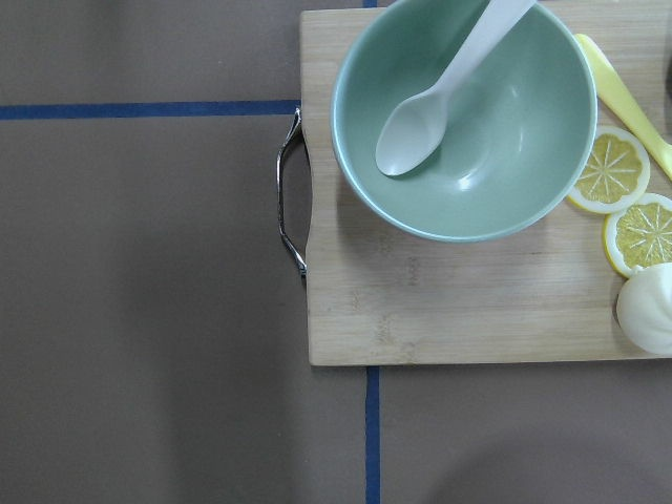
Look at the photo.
**Question:** In this image, is the surface at (365, 117) over 19 centimetres away from the camera?
**Answer:** Yes

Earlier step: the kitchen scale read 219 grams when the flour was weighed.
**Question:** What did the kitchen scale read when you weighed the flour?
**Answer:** 219 grams

**Question:** Give me the range from the camera to the green bowl at (474, 117).
**Answer:** About 30.0 centimetres

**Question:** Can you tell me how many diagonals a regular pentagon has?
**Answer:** A regular pentagon has five diagonals.

**Question:** Is the board at (463, 306) more distant from the camera than 17 centimetres?
**Answer:** Yes

**Question:** In three-dimensional space, how far apart are the green bowl at (474, 117) and the board at (463, 306)?
**Answer:** About 12.2 centimetres

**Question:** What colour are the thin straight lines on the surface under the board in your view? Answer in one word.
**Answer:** Blue

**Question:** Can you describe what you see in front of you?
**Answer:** A light wooden board with a metal handle lies on a grey-brown surface with blue lines, holding a pale green bowl with a white spoon in it, a yellow utensil, two lemon slices and a white bun-like object.

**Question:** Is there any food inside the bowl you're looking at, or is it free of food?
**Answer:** Free of food

